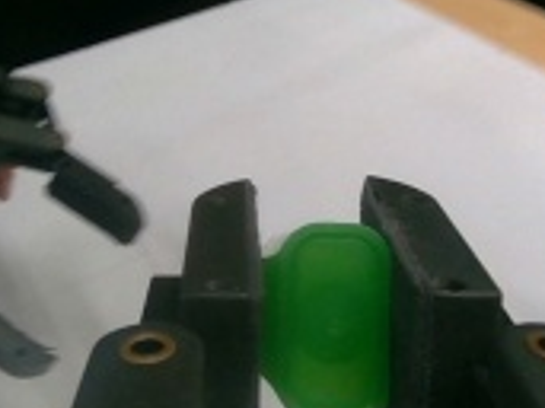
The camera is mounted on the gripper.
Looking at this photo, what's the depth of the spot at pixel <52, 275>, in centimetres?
35.8 centimetres.

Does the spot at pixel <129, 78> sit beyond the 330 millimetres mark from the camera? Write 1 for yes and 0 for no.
1

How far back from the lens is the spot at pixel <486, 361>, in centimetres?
7.5 centimetres.

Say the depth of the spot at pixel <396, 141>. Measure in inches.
16.7 inches.

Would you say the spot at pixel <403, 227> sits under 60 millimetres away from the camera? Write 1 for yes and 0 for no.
0

